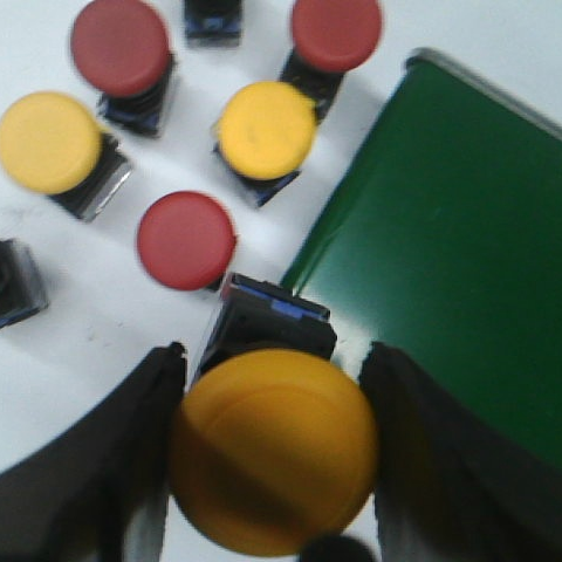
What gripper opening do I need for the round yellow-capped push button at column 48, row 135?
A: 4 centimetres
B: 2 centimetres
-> A
